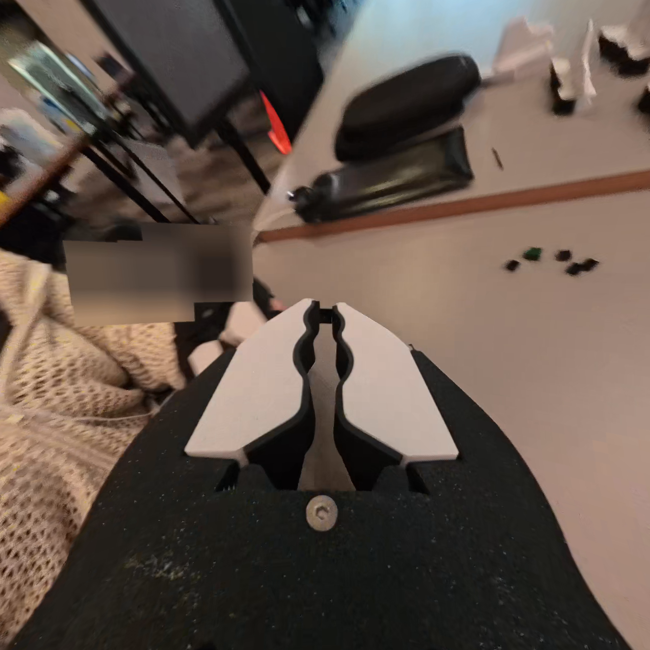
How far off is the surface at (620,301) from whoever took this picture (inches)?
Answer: Approx. 8.0 inches.
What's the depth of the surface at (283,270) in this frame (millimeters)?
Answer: Approx. 378 millimeters.
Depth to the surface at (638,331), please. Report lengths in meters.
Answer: Approx. 0.189 meters.
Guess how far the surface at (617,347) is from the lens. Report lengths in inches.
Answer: Approx. 7.5 inches.
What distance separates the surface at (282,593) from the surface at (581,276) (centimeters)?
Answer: Approx. 29.2 centimeters.
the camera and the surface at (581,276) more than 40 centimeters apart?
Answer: No.
